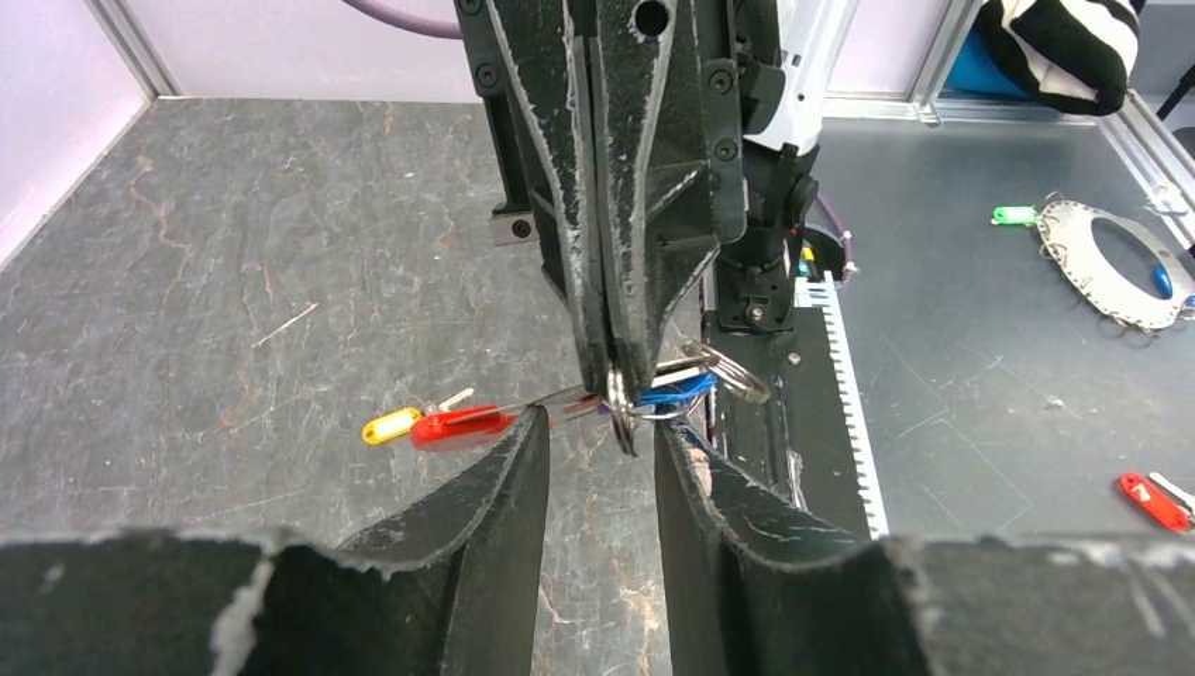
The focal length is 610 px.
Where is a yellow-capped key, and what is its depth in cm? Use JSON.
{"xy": [392, 426], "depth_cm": 49.9}
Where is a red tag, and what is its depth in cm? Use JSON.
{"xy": [1139, 489], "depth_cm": 46.0}
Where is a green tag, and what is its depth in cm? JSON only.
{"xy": [1006, 214], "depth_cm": 64.9}
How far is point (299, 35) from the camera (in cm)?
76.1
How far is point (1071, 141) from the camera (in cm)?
73.7
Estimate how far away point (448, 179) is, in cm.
69.4
